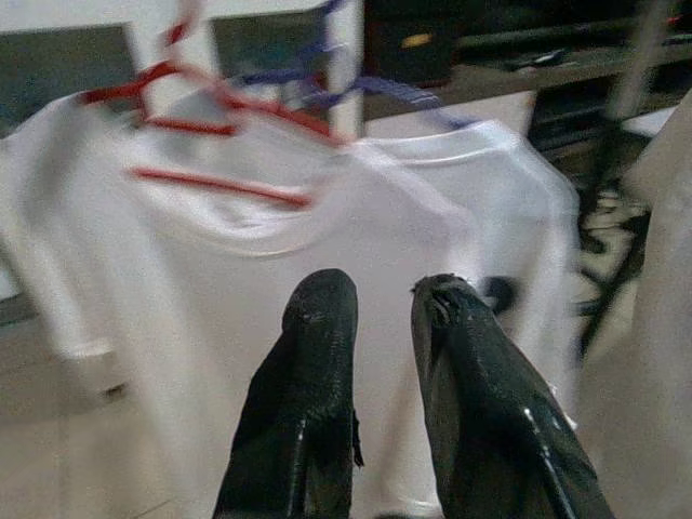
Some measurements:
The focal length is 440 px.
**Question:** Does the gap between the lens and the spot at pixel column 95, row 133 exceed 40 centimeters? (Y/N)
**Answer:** N

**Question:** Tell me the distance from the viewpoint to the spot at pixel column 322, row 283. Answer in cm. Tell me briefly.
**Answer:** 8.6 centimeters.

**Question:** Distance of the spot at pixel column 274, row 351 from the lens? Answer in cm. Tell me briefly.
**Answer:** About 7.3 centimeters from the camera.

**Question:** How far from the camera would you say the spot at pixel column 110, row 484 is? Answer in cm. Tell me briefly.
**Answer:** Maybe 90.4 centimeters.

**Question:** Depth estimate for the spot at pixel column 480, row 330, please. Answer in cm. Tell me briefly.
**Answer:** About 7.1 centimeters from the camera.

